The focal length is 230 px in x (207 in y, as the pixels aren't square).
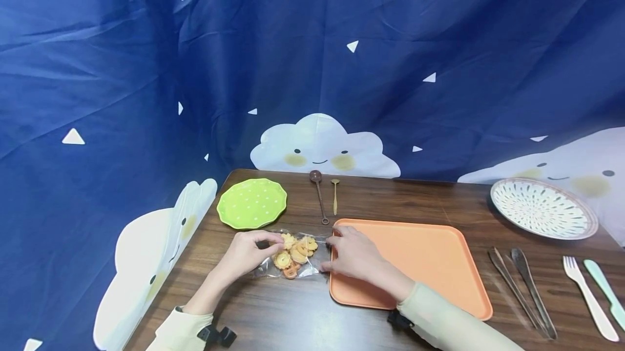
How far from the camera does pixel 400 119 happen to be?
556 mm

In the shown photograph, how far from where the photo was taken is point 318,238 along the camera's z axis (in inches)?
23.15

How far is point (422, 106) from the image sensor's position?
523 millimetres

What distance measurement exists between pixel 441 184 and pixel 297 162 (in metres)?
0.446

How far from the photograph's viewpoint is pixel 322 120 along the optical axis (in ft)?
1.960

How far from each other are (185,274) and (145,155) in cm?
35.9

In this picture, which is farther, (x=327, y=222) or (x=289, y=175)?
(x=289, y=175)

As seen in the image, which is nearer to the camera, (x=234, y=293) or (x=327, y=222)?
(x=234, y=293)

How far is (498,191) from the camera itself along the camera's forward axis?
63.9 cm

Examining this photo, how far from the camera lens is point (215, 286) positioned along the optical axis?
43.8 centimetres

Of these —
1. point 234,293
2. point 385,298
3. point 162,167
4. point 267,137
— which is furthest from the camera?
point 267,137

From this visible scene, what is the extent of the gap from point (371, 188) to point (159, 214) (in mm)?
547

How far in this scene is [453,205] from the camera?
0.649 meters

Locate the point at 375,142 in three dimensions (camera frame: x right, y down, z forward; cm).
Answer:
(18.4, -9.7, 62.2)

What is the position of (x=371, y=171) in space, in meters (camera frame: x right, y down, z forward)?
(0.197, -0.011, 0.713)

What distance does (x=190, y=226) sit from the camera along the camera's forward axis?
606 mm

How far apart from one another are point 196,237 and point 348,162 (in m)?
0.490

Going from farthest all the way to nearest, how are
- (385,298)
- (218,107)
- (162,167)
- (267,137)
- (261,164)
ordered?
(261,164)
(267,137)
(218,107)
(385,298)
(162,167)

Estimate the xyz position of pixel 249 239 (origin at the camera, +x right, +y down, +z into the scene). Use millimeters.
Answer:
(-121, 150, 486)

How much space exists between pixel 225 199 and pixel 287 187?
0.632 ft

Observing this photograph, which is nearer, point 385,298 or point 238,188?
point 385,298

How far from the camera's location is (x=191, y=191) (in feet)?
1.818

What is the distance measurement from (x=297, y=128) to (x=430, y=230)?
0.435 metres
